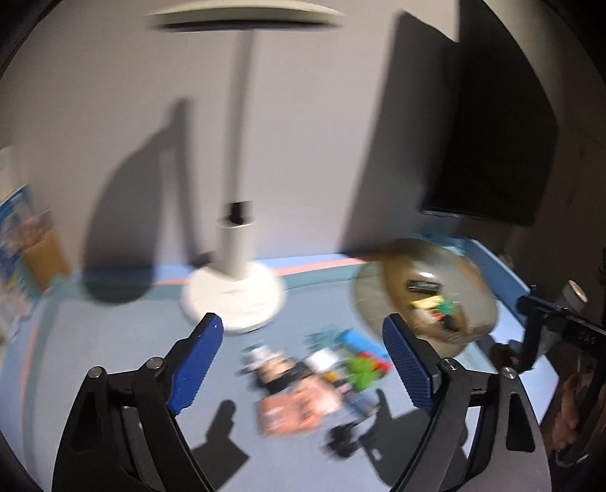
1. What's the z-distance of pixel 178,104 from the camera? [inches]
About 10.0 in from the camera.
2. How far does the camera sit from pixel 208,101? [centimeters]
About 26.9 cm from the camera.
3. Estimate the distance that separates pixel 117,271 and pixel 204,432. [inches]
~12.9 in
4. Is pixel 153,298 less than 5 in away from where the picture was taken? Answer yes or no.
No.
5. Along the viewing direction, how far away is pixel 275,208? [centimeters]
Estimated at 40.5 cm.
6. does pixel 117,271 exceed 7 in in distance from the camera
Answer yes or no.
Yes.
